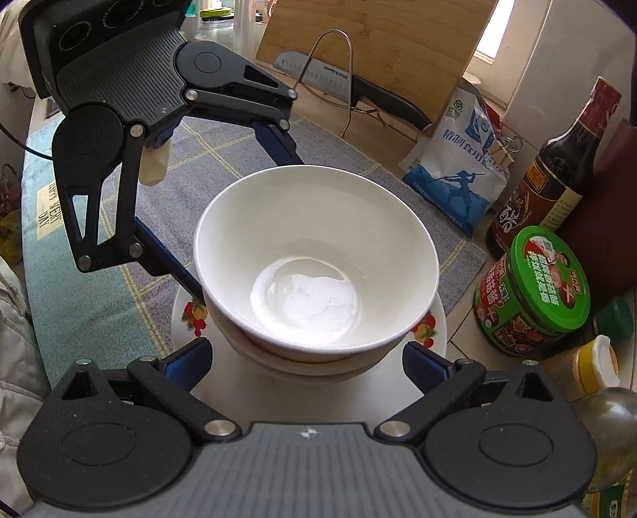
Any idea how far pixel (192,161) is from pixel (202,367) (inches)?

approximately 11.4 in

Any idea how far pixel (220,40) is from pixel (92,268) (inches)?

approximately 25.2 in

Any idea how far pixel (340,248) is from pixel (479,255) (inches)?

approximately 9.0 in

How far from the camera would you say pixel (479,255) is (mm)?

approximately 299 mm

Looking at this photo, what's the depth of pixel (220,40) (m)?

approximately 0.482 m

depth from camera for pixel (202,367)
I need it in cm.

approximately 10.9 cm

